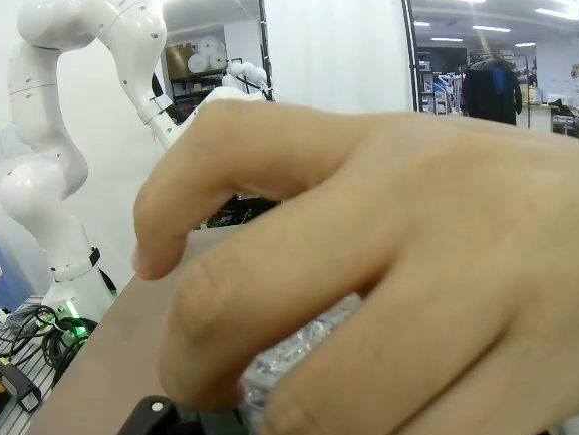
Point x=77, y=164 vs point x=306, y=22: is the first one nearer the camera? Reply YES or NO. YES
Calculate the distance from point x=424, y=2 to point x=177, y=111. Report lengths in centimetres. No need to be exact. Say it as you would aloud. Five hundred seventy-five centimetres
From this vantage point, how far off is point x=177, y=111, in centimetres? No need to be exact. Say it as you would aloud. Sixty-two centimetres
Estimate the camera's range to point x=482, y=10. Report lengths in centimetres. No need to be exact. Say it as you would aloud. Four hundred sixty-eight centimetres
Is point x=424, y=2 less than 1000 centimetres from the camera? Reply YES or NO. YES
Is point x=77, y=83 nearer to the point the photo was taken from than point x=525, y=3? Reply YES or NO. YES
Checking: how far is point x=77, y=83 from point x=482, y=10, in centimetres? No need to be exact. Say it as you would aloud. Five hundred ninety-nine centimetres
